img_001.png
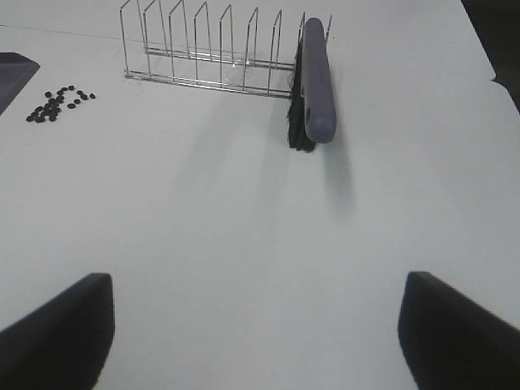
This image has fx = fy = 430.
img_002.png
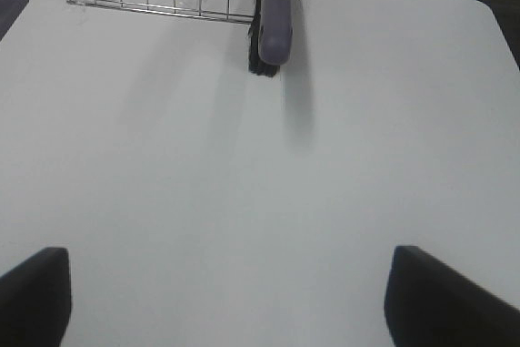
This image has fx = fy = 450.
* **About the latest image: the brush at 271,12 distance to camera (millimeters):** 399
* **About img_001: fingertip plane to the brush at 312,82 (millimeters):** 337
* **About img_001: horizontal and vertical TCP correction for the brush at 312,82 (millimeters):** 63 right, 20 up
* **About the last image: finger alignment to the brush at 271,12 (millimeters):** 43 right, 50 up
